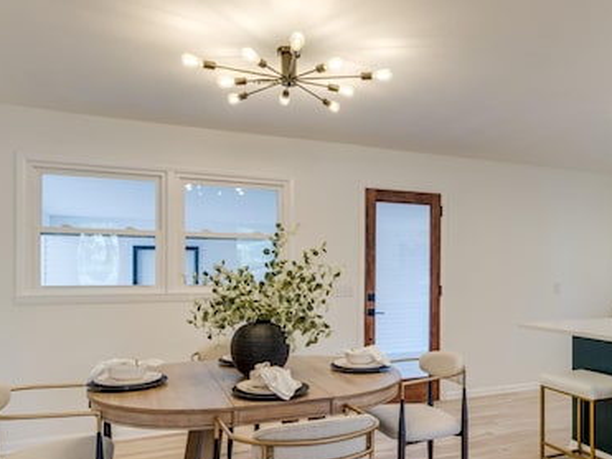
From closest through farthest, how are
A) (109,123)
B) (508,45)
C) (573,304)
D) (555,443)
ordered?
(508,45) → (555,443) → (109,123) → (573,304)

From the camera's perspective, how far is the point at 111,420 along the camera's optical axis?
2.22 meters

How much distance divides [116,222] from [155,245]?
0.34 m

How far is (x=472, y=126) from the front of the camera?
163 inches

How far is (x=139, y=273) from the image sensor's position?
4.39 meters

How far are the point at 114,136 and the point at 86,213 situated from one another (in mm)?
634

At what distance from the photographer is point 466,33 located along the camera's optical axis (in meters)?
2.54

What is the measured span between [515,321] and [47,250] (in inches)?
174

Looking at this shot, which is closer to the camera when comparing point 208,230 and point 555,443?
point 555,443

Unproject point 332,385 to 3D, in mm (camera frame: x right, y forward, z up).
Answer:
(132, 2459, -748)

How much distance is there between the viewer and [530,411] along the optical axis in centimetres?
451

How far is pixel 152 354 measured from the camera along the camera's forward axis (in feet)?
14.0

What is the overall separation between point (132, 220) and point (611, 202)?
17.1 ft

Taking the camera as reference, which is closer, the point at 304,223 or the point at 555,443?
the point at 555,443

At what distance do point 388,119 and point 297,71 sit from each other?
1.13m

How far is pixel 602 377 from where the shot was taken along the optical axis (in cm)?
316

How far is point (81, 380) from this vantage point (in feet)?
13.6

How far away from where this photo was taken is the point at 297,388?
231cm

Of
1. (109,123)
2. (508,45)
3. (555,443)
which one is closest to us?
(508,45)

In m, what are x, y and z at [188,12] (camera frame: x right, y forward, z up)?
(-0.50, 2.52, 0.96)

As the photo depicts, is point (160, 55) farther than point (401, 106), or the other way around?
point (401, 106)

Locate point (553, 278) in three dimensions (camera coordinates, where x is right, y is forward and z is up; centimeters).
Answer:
(280, 555, -55)

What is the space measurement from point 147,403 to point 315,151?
3.07 m
